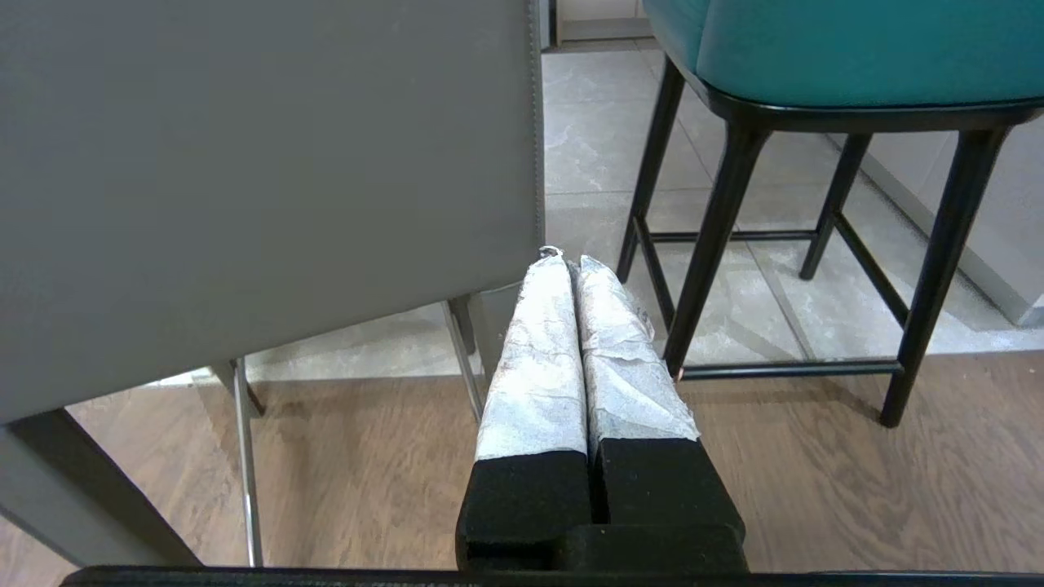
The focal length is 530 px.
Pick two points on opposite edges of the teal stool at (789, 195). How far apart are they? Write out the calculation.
Actual size ≈ 47.7 cm
Endpoints: (637, 180), (974, 214)
Size in the image = √((974 - 637)² + (214 - 180)²) = 339 px
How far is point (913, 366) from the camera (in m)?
0.771
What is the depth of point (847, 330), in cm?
101.8
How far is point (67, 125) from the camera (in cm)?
21.0
